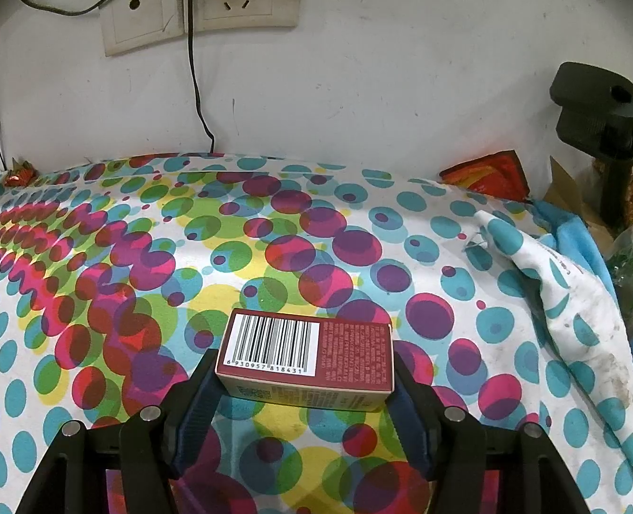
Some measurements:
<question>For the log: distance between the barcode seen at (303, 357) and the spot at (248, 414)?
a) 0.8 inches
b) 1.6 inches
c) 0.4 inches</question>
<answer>b</answer>
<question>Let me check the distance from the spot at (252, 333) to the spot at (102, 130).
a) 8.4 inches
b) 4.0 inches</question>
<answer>a</answer>
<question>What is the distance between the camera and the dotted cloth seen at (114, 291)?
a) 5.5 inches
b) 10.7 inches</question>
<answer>a</answer>
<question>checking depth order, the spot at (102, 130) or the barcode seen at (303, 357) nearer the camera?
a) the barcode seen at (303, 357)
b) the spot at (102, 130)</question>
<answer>a</answer>
